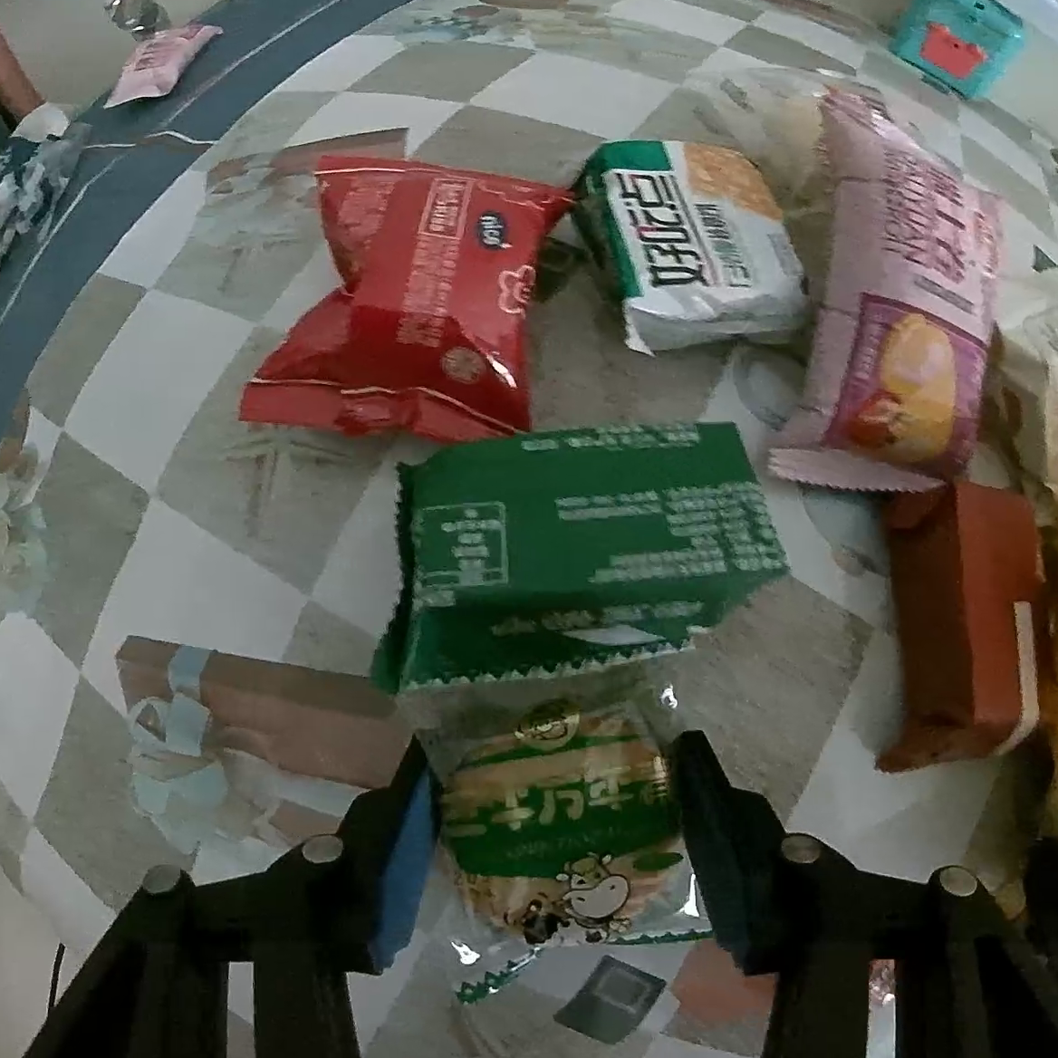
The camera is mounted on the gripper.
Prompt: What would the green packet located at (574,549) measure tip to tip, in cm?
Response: 6.9 cm

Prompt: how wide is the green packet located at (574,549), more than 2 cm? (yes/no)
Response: yes

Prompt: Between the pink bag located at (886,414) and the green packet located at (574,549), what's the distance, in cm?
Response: 8.3 cm

